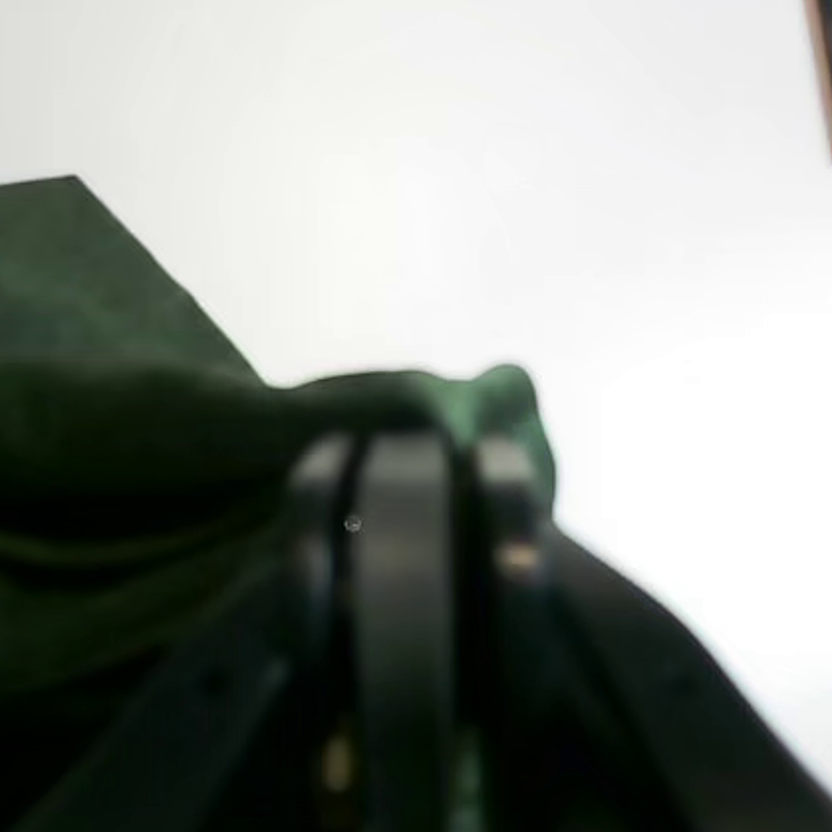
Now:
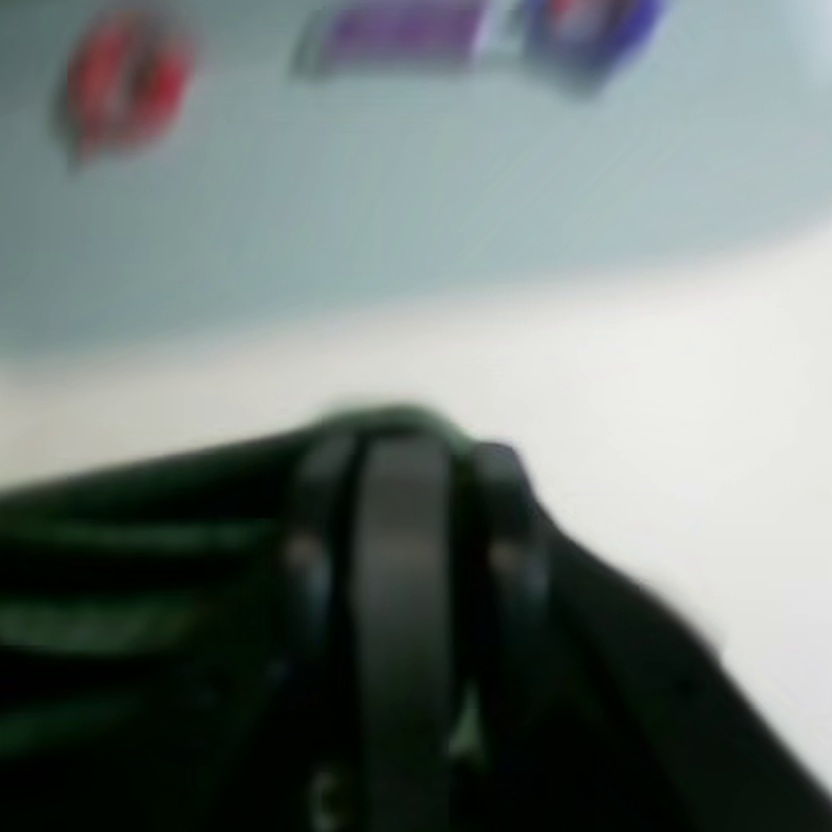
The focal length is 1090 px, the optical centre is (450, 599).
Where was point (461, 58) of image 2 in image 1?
out of view
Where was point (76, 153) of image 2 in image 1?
out of view
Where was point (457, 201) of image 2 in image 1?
out of view
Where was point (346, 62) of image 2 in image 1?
out of view
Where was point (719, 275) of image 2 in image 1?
out of view
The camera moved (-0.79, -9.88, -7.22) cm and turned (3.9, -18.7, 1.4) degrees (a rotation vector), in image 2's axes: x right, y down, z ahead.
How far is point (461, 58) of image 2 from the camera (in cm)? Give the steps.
In image 1: out of view, so can't triangulate
Depth by eye ≈ 43.1 cm
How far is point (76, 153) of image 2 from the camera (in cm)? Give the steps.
In image 1: out of view, so can't triangulate
Depth by eye ≈ 45.9 cm
